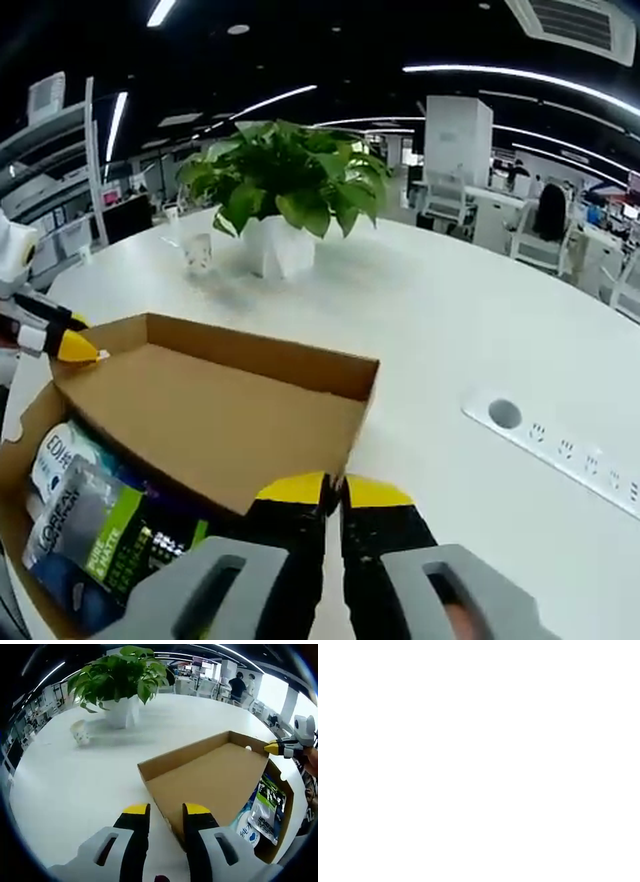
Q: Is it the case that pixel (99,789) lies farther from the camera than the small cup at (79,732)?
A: No.
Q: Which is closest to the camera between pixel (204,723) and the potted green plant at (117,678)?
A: potted green plant at (117,678)
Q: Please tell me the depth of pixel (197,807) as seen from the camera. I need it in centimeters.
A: 9.3
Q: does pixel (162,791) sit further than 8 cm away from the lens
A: Yes.
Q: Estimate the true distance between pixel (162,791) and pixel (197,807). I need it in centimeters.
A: 7.4
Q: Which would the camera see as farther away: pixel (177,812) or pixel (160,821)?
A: pixel (160,821)
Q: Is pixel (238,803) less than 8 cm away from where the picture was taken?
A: No.
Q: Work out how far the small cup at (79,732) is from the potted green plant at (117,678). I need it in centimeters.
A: 21.2
